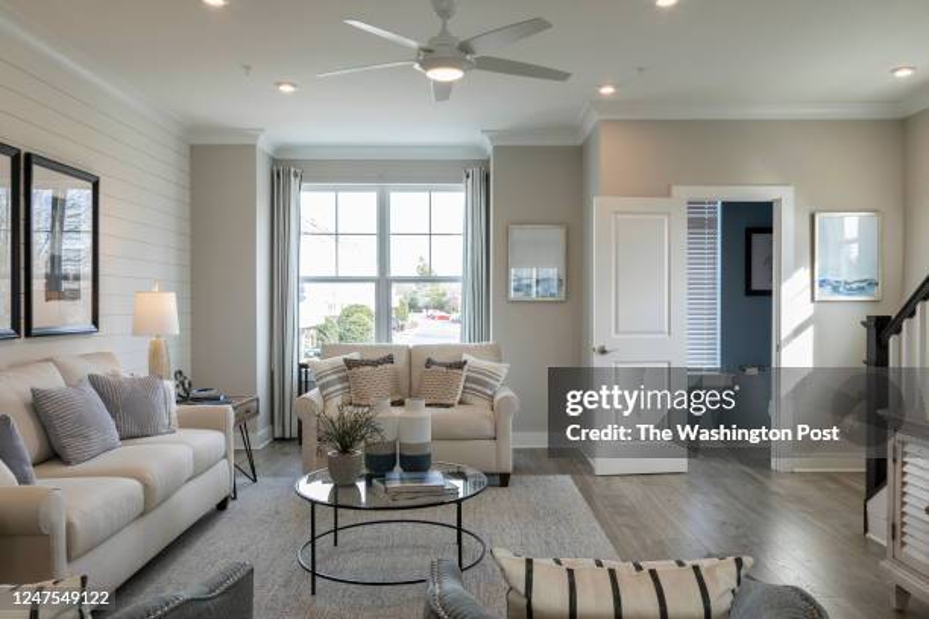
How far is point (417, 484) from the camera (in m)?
3.26
